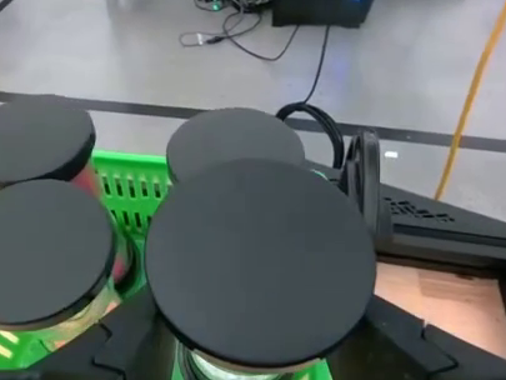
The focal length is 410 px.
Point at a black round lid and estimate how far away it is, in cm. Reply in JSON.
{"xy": [28, 261], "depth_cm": 11.5}
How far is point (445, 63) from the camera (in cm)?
176.2
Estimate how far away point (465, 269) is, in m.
0.219
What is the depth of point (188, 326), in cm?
7.4
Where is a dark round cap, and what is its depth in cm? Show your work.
Position in the image: (225, 135)
Endpoints: (167, 150), (294, 132)
Size in the image = sqrt((294 - 167)**2 + (150 - 132)**2) = 128 px
Actual size ~ 4.7 cm
Distance from the camera = focal length * actual size / size in the image = 410 * 4.7 / 128 = 15.1 cm
